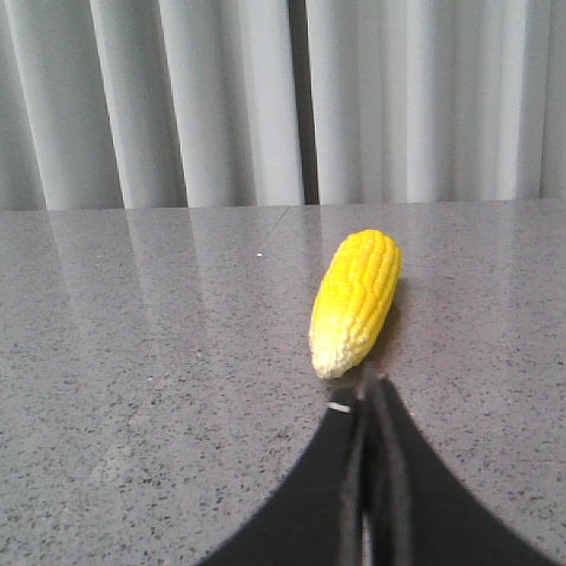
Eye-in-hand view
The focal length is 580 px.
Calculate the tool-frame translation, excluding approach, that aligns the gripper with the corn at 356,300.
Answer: 0.2 in left / 2.7 in down
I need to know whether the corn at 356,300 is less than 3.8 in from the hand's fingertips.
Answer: No
